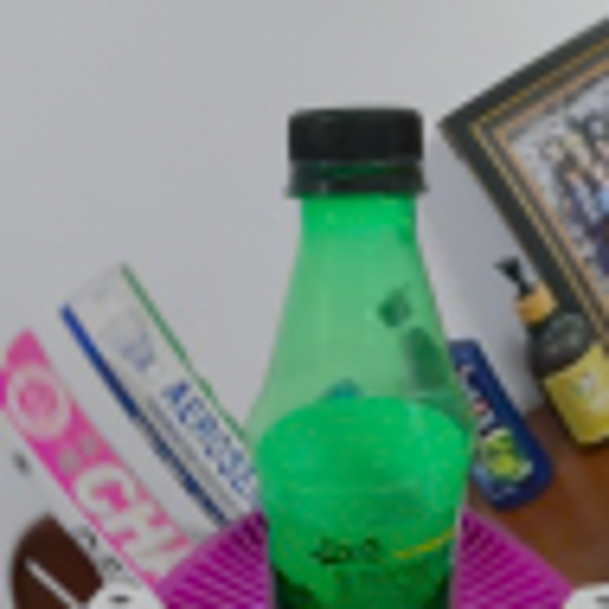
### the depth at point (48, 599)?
The distance from the camera to point (48, 599) is 692mm.

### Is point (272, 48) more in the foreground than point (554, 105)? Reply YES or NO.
NO

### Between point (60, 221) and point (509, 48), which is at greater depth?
In terms of distance to the camera, between point (60, 221) and point (509, 48) the larger belongs to point (60, 221).

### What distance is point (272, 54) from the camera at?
The camera is separated from point (272, 54) by 613mm.

